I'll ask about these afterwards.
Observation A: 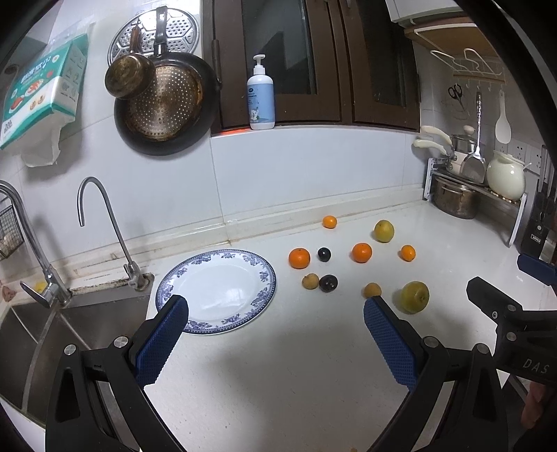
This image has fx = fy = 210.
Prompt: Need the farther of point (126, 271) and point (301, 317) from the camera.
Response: It's point (126, 271).

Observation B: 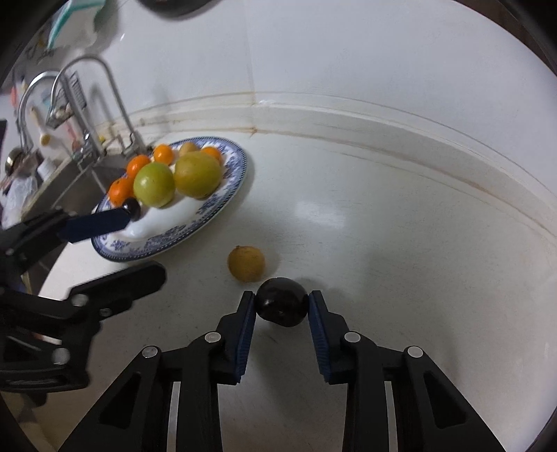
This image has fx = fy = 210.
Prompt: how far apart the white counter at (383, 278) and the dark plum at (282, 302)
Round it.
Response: Somewhere around 0.08 m.

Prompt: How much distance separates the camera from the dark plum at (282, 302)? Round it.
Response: The camera is 0.11 m from the dark plum at (282, 302).

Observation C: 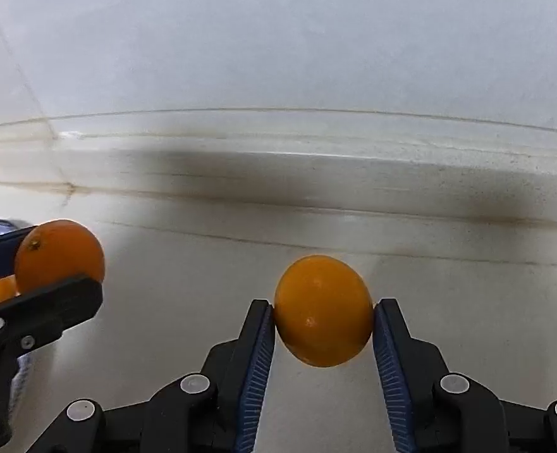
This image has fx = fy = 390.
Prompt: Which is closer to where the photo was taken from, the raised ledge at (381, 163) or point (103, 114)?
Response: The raised ledge at (381, 163) is the nearer one.

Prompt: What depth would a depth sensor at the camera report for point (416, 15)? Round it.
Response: Around 0.14 m.

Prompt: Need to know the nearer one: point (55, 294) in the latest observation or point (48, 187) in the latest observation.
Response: It's point (55, 294) in the latest observation.

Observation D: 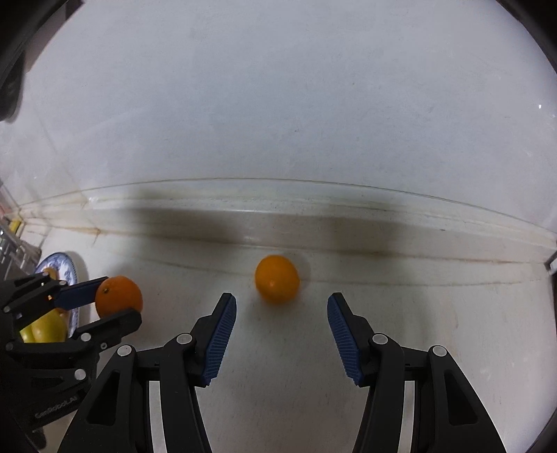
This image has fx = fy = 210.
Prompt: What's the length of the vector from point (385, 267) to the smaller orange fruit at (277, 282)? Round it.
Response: ~0.10 m

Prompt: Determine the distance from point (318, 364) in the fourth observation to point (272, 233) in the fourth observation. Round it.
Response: Roughly 0.11 m in a straight line.

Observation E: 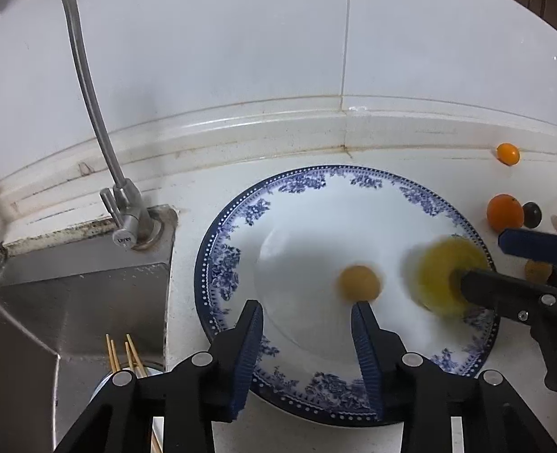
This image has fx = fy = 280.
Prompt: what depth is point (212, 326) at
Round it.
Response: Roughly 0.15 m from the viewpoint.

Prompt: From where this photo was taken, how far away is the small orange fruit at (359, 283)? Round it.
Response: It's about 0.17 m away.

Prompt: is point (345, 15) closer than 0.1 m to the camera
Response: no

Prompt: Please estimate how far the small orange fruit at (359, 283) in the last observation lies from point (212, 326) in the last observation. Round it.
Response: About 0.09 m.

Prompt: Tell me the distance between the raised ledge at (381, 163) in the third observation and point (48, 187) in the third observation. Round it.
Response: Looks like 0.29 m.

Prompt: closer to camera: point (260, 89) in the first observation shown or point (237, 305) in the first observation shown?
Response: Point (237, 305) in the first observation shown, I think.

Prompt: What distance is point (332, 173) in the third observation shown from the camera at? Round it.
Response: The camera is 0.22 m from point (332, 173) in the third observation shown.

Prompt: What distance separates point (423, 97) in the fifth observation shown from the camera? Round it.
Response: 0.28 m from the camera.

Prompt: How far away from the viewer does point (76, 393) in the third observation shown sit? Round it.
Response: It's 0.19 m away.

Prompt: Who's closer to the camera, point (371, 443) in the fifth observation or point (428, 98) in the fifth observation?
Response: Should be point (371, 443) in the fifth observation.

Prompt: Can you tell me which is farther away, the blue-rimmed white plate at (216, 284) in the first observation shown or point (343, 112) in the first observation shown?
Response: Point (343, 112) in the first observation shown, by depth.

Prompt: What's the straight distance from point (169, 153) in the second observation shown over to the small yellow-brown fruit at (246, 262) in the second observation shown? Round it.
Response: Estimated: 0.22 m.

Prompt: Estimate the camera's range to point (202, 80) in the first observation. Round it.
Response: The camera is 0.30 m from point (202, 80) in the first observation.

